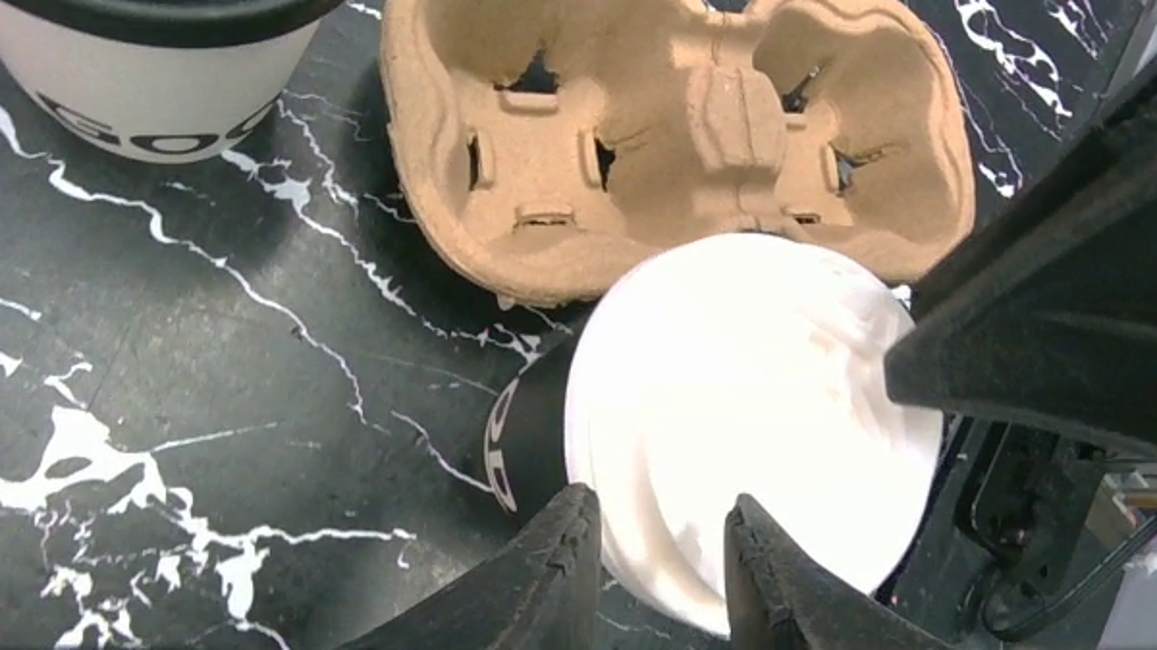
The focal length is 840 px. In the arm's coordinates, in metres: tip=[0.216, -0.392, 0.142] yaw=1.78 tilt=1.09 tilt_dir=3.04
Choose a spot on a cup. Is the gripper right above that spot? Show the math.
Cup: at (706, 396)
Spot straight below the gripper: (625, 503)
Gap right in the picture: about 0.016 m
Gap up in the picture: about 0.021 m
Picture right, in the arm's axes = (cos(yaw), sin(yaw)) = (cos(1.78), sin(1.78)) = (-0.208, 0.978)
Picture up, in the arm's axes = (-sin(yaw), cos(yaw)) = (-0.978, -0.208)
Move = gap right * picture right + gap up * picture up = 0.016 * (-0.208, 0.978) + 0.021 * (-0.978, -0.208) = (-0.024, 0.011) m
Target = tip + move = (0.216, -0.392) + (-0.024, 0.011) = (0.192, -0.381) m
Distance to move = sqrt((-0.024)^2 + 0.011^2) = 0.026 m
Lined up (within 0.02 m)? 0.026 >= 0.02, so no
